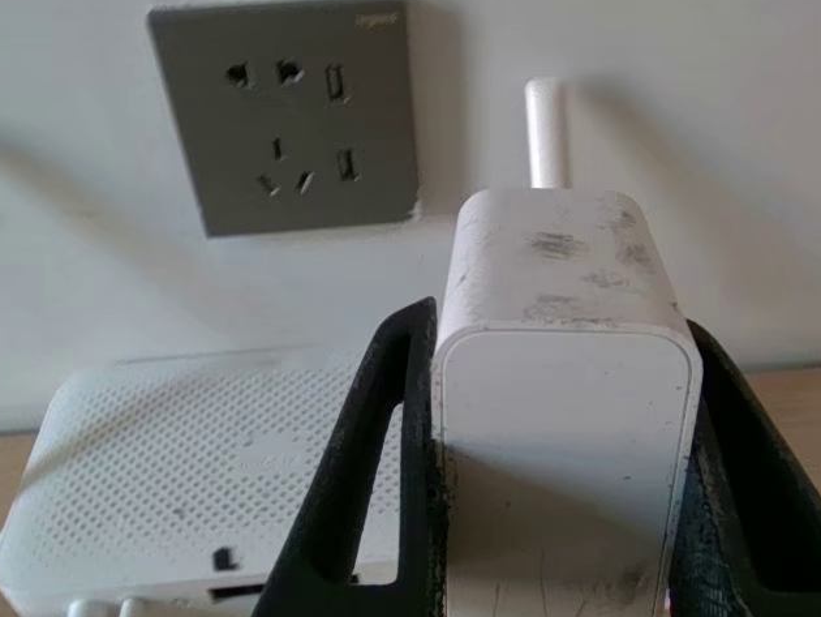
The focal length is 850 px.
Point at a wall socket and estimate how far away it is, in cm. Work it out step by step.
Pixel: (287, 73)
Edges: (177, 123), (411, 106)
Size in the image = sqrt((411 - 177)^2 + (123 - 106)^2) = 235 px
True size ≈ 8.2 cm
Distance from the camera = focal length * true size / size in the image = 850 * 8.2 / 235 = 29.7 cm
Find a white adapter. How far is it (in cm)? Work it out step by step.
Pixel: (564, 347)
Edges: (437, 433), (689, 451)
Size in the image = sqrt((689 - 437)^2 + (451 - 433)^2) = 253 px
True size ≈ 2.8 cm
Distance from the camera = focal length * true size / size in the image = 850 * 2.8 / 253 = 9.4 cm
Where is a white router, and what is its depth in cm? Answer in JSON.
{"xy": [176, 451], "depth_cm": 33.4}
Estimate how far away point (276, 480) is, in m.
0.319
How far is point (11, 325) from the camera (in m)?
0.358
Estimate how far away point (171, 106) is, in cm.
29.2
